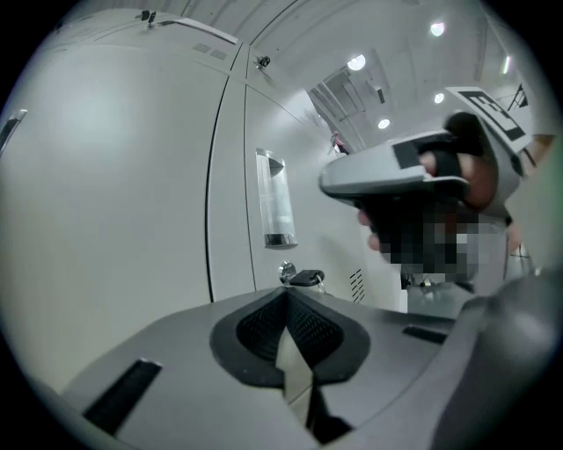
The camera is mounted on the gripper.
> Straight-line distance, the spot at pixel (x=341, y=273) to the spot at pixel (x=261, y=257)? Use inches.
~5.5 inches
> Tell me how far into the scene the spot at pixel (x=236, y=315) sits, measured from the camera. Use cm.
~6.3 centimeters
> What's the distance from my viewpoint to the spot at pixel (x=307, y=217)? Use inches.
~6.1 inches
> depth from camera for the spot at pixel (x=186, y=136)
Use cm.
~7.7 centimeters
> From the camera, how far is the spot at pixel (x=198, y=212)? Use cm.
~7.5 centimeters
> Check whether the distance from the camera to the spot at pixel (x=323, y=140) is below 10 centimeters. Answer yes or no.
No
